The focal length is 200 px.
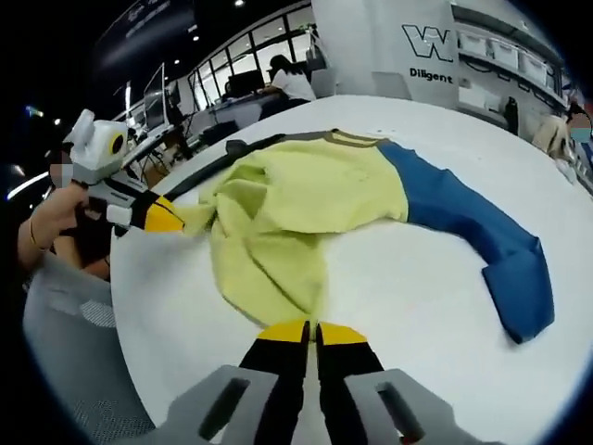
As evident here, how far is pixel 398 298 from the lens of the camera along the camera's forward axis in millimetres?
132

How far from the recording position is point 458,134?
343 mm

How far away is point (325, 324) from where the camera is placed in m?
0.10

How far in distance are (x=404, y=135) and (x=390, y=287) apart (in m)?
0.35

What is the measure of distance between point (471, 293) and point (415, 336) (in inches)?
2.57

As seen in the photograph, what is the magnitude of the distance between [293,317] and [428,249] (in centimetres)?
13.2

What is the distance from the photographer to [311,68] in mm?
1755

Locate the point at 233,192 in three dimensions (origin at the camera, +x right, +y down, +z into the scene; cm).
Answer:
(-7.8, -4.3, 19.4)

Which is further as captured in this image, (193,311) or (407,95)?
(407,95)

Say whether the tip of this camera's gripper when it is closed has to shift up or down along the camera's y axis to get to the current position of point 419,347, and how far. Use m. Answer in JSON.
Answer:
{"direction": "down", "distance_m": 0.024}

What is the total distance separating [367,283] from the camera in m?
0.15

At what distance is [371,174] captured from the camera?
9.57 inches

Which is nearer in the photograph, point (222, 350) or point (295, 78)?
point (222, 350)

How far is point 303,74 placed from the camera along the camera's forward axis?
151.1 cm

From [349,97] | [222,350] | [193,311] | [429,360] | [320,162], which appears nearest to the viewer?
[429,360]

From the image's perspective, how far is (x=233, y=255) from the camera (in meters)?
0.17

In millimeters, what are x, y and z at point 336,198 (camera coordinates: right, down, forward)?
(32, -37, 211)

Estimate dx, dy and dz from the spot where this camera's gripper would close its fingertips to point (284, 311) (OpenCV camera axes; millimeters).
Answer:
(-28, 2, 8)

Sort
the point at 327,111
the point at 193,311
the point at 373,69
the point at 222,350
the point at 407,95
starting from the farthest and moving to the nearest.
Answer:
the point at 373,69 > the point at 407,95 > the point at 327,111 > the point at 193,311 > the point at 222,350

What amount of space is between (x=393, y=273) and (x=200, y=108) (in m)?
6.57

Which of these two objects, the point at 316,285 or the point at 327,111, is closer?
the point at 316,285

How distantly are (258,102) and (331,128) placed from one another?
68.17 inches

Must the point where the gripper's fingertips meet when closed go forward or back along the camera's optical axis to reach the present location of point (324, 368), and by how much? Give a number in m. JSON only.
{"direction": "back", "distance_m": 0.062}

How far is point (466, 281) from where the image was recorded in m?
0.12

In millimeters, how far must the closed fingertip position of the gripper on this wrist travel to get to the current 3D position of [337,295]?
21

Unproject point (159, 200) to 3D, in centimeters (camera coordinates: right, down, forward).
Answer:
(-16.9, -3.7, 17.6)

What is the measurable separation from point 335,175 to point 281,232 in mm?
130
